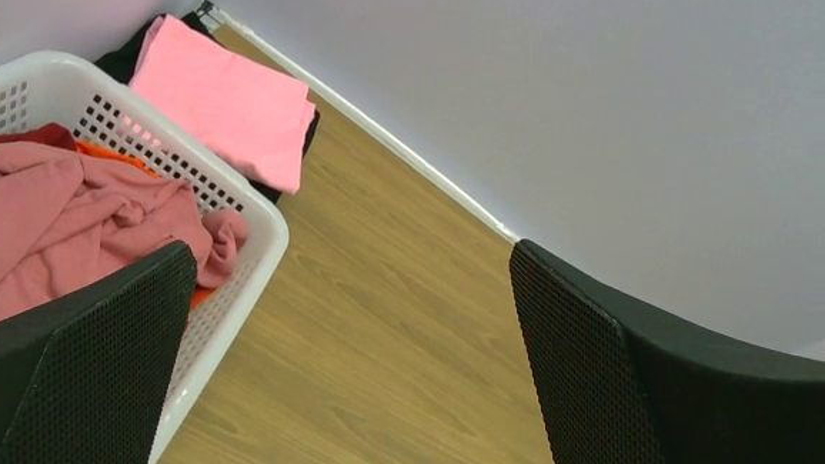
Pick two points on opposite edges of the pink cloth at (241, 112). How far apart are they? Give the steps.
Actual size ≈ 20.4 cm
Edge pixels: (139, 61), (303, 144)
Size in pixels = √((303 - 139)² + (144 - 61)²) = 184 px
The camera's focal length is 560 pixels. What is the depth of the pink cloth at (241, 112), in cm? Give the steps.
Depth = focal length × actual size / size in pixels = 560 × 20.4 / 184 = 62.1 cm
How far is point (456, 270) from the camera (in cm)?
81.8
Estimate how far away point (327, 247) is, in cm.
68.4
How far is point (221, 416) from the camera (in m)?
0.480
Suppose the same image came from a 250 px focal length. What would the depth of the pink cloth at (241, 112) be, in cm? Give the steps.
Depth = focal length × actual size / size in pixels = 250 × 20.4 / 184 = 27.7 cm
